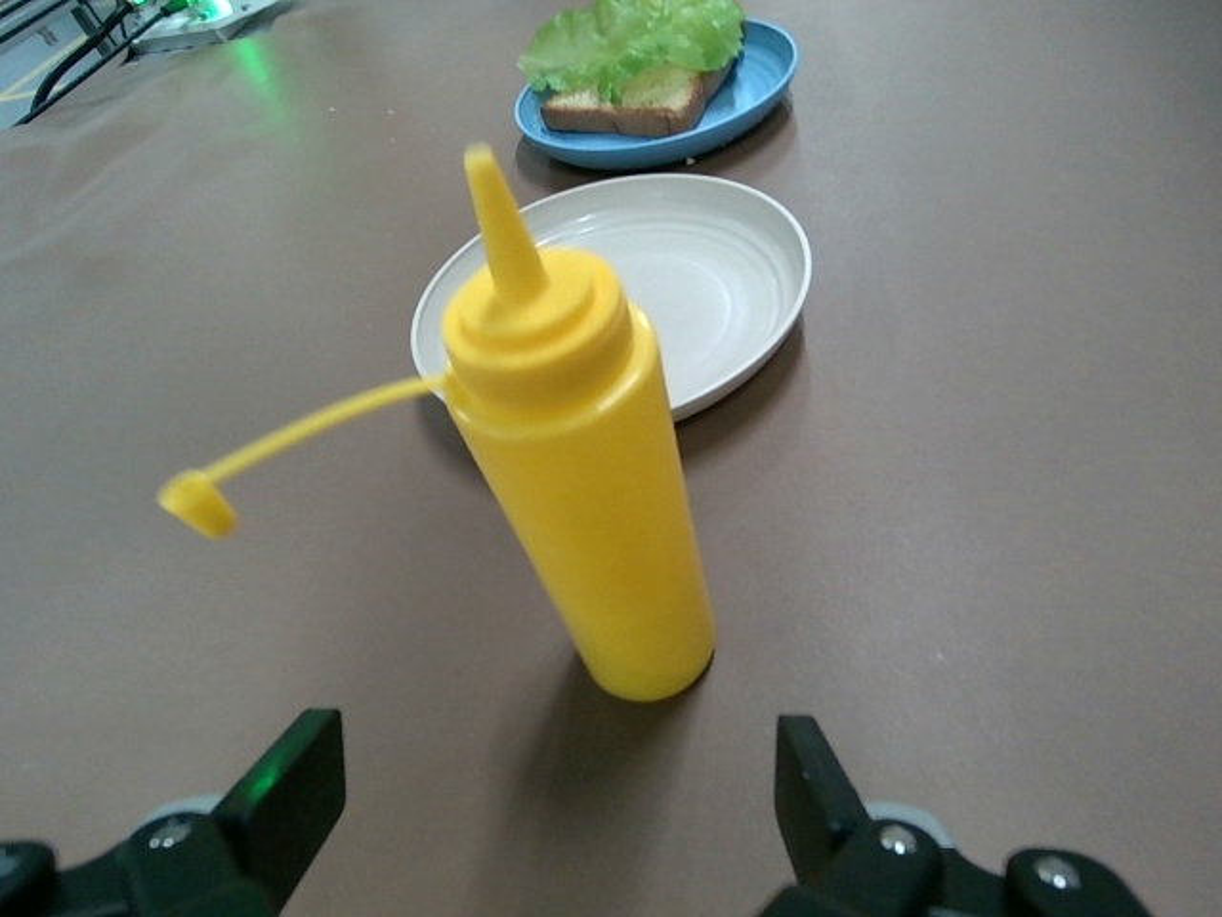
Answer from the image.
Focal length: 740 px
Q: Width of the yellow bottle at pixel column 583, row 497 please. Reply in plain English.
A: The width across the yellow bottle at pixel column 583, row 497 works out to 4.6 cm.
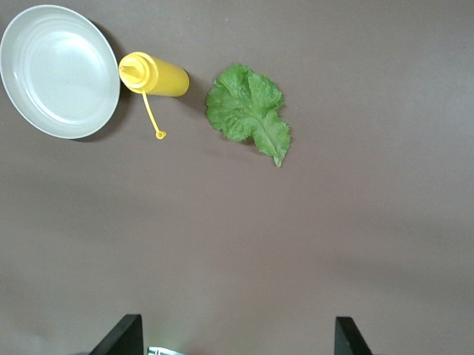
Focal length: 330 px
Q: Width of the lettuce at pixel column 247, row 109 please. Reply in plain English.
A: The width across the lettuce at pixel column 247, row 109 works out to 14.3 cm.
